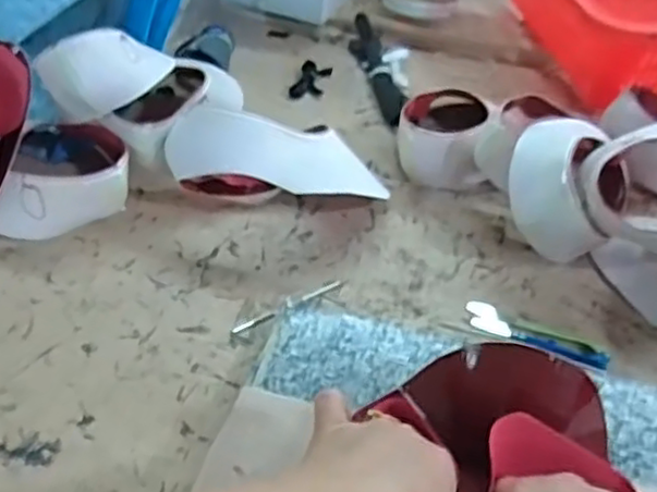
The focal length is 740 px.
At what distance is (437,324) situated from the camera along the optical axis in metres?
0.551

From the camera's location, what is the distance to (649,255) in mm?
581

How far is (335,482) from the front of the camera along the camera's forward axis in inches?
12.15

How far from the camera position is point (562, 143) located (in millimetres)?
559

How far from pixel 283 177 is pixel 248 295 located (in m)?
0.098

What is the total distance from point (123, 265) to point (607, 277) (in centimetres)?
38.4

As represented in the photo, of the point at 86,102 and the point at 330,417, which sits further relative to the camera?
the point at 86,102

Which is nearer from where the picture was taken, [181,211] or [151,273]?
[151,273]

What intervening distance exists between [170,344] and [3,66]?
32.6cm

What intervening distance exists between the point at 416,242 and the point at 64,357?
29.1 centimetres

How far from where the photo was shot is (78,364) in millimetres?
507

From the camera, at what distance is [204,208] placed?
64.1 cm

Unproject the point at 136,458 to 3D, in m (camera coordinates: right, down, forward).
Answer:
(-0.121, 0.134, 0.461)

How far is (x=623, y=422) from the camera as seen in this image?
1.580 feet

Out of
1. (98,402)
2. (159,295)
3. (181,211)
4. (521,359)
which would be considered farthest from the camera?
(181,211)

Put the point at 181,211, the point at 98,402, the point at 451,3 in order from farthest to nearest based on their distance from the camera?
the point at 451,3
the point at 181,211
the point at 98,402

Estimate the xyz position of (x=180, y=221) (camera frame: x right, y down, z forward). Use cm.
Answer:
(-12.6, -2.1, 62.5)

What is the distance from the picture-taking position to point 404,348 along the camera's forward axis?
1.682 feet

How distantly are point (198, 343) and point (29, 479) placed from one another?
0.467 feet

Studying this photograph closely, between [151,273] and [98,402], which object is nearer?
[98,402]

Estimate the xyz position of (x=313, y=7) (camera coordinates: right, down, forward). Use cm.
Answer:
(-1.7, -26.4, 81.7)

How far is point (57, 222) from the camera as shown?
1.922 feet

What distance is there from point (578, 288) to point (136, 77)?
0.398 m
